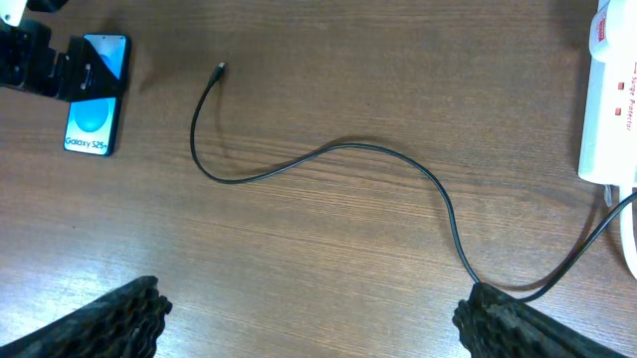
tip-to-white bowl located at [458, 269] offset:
Not in the image
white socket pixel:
[608, 94]
